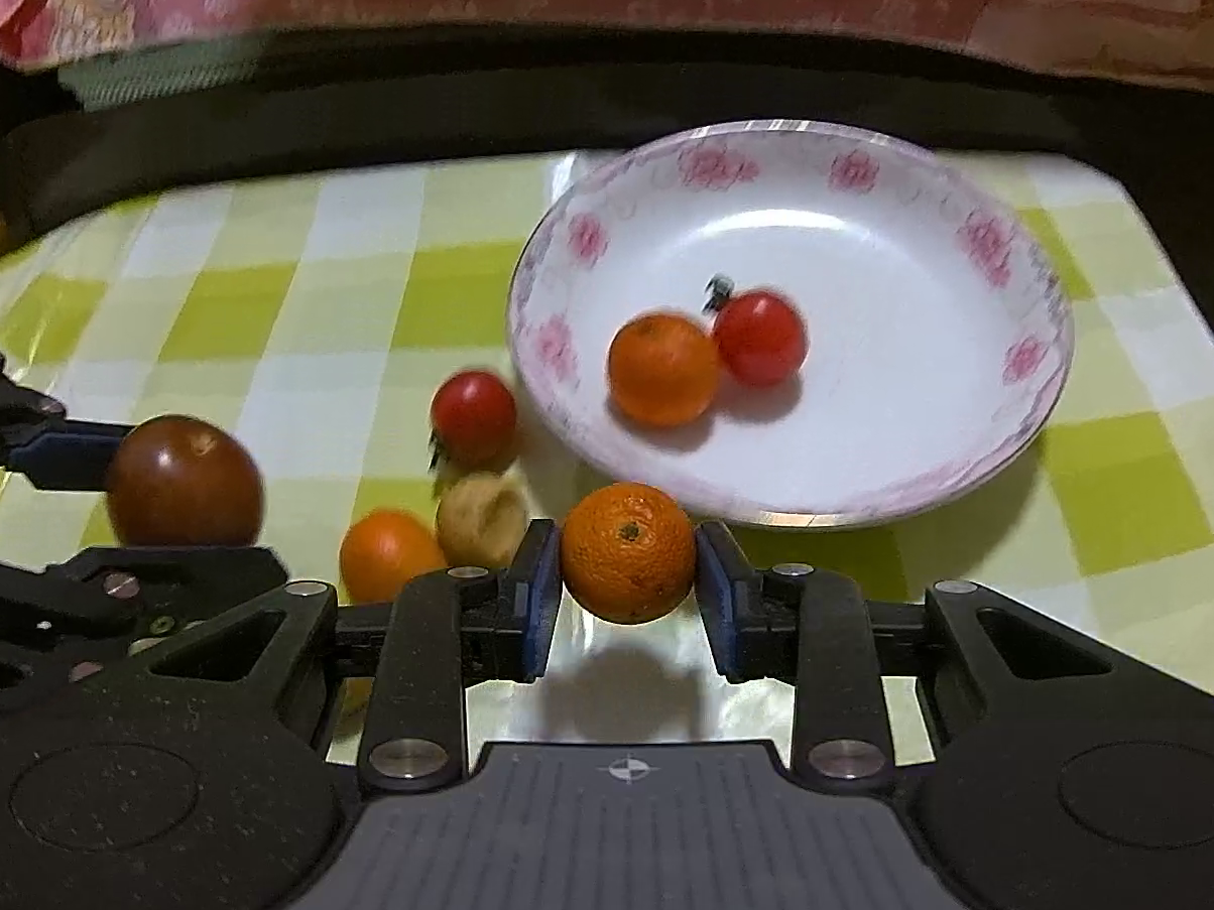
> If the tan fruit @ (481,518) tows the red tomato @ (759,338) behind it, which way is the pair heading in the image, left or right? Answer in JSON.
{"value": "left"}
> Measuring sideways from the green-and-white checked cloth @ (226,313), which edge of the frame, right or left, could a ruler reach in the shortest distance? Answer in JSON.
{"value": "left"}
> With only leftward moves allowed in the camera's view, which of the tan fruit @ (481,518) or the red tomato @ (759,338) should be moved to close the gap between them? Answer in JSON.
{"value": "the red tomato"}
